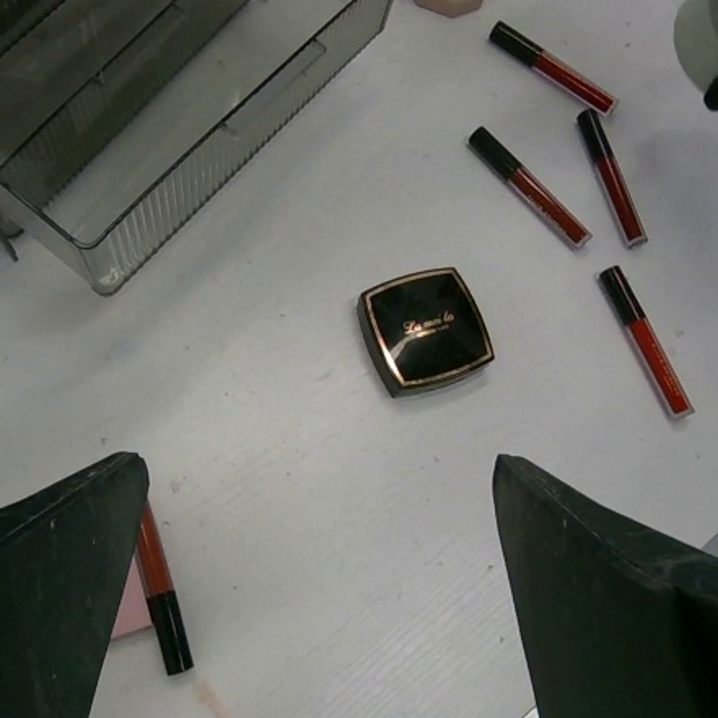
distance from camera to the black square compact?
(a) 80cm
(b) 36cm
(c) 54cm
b
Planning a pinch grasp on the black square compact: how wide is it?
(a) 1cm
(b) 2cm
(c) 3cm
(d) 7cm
d
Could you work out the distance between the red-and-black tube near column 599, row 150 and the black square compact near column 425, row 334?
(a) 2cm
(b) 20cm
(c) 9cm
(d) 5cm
b
